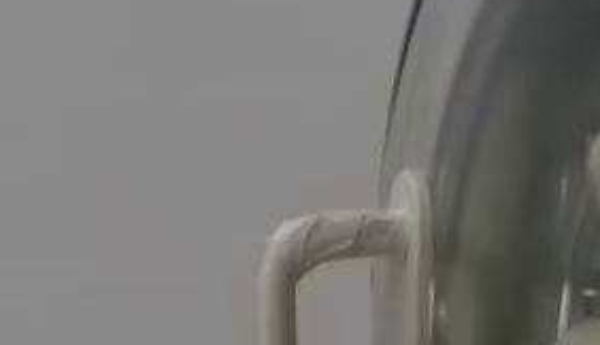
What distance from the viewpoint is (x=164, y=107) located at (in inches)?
22.18

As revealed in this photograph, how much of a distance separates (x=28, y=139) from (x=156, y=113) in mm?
102

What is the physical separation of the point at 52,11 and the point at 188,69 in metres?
0.120

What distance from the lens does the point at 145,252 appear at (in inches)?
20.69

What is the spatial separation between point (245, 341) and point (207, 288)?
5.0 centimetres

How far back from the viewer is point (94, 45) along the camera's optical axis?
566 mm

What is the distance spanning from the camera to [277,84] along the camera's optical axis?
58.6cm

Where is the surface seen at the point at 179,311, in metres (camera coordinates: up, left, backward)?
(-0.105, 0.092, -0.518)

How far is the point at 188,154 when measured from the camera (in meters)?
0.556

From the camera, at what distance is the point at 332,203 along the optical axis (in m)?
0.566

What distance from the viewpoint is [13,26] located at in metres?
0.550

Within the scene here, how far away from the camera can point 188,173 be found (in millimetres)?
551

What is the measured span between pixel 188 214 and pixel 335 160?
0.127 metres

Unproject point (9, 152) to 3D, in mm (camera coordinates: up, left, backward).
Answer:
(16, 222, -518)

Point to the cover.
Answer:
(488, 154)

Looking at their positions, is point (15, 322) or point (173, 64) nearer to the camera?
point (15, 322)

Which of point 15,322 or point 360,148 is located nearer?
point 15,322
